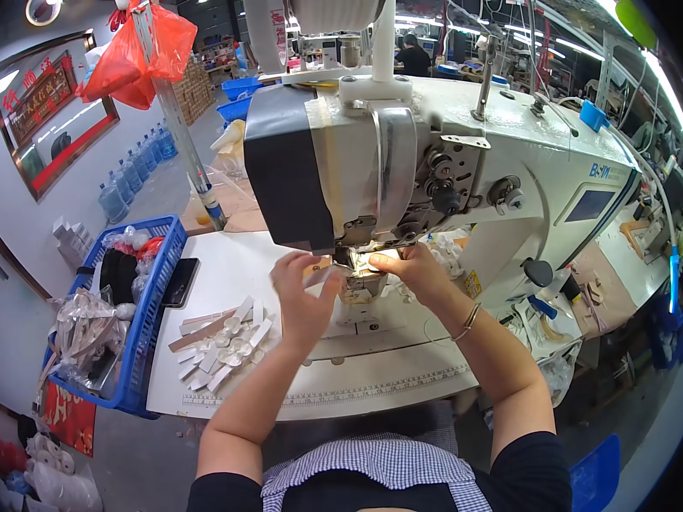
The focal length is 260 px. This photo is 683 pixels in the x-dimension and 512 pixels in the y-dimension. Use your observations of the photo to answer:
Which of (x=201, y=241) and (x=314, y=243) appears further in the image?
(x=201, y=241)

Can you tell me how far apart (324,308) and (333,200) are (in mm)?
172

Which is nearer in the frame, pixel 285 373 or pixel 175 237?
pixel 285 373

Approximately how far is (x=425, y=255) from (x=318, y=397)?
30.0 centimetres

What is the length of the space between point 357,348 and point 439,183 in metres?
0.369

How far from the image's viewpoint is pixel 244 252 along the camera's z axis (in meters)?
0.699

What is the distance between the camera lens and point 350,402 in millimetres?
406

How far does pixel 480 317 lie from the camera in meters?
0.304

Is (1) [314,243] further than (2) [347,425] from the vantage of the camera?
No

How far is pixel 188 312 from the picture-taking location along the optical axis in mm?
538

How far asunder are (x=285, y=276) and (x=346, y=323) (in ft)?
0.651

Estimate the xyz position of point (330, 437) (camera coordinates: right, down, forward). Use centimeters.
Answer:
(-1.8, 43.2, 51.7)

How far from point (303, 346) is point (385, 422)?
347mm

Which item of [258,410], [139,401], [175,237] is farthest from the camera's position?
[175,237]

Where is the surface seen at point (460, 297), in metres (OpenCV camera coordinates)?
(0.154, 0.052, 0.311)

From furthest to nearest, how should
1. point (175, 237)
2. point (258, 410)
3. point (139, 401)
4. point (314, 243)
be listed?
1. point (175, 237)
2. point (139, 401)
3. point (258, 410)
4. point (314, 243)

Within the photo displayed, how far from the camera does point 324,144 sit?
0.161m

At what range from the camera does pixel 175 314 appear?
20.78 inches

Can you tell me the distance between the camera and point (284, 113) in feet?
0.515

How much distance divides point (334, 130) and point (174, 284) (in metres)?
0.626

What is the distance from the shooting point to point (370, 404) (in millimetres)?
399

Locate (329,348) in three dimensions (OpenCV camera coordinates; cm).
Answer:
(-2.1, 17.4, 47.4)

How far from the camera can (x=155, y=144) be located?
8.732 feet
